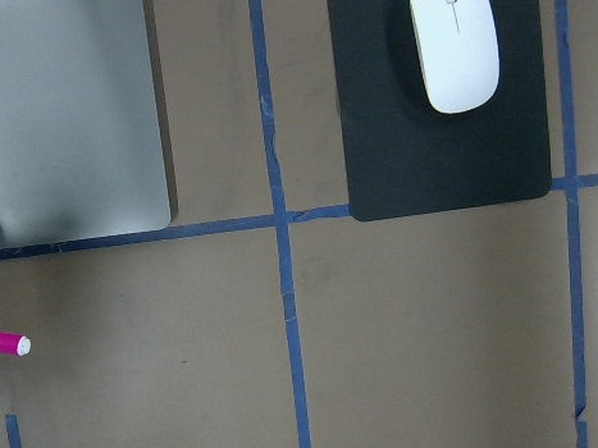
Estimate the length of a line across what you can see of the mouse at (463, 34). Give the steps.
True size: about 6.0 cm
Edges: (416, 43), (494, 29)
Size in pixels = sqrt((494 - 416)^2 + (43 - 29)^2) = 79 px
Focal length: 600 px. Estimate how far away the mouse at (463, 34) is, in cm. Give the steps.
Distance = focal length * true size / size in pixels = 600 * 6.0 / 79 = 45.6 cm
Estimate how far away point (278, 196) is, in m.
0.484
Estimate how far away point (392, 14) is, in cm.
46.5
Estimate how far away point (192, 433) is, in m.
0.513
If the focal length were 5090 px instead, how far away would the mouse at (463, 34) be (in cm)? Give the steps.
Distance = focal length * true size / size in pixels = 5090 * 6.0 / 79 = 386.6 cm
